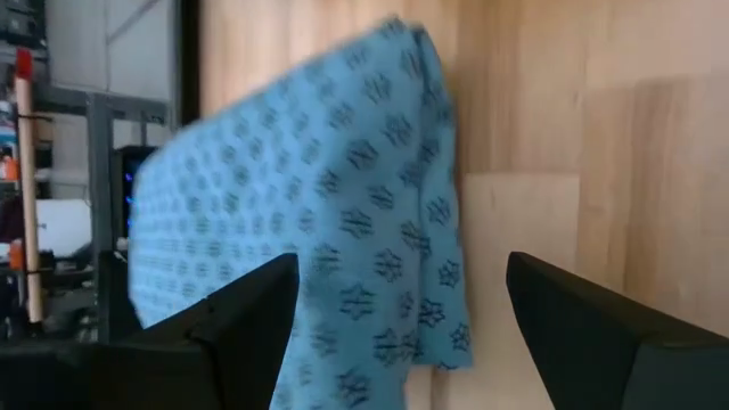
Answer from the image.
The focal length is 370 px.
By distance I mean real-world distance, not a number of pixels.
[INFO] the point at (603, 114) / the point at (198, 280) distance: 8in
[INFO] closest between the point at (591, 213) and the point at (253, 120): the point at (591, 213)
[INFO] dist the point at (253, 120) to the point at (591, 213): 5in
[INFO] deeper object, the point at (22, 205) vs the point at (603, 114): the point at (22, 205)
